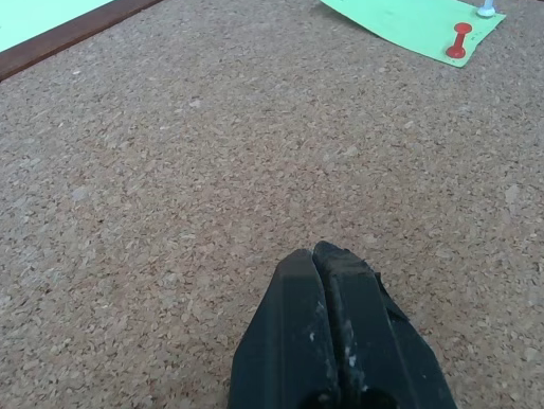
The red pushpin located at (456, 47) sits 0.170m from the camera.
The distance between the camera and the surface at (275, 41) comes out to 0.182m.
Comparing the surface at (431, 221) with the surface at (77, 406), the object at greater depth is the surface at (431, 221).
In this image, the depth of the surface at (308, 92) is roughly 0.158m.
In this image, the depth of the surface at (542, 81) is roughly 0.157m.
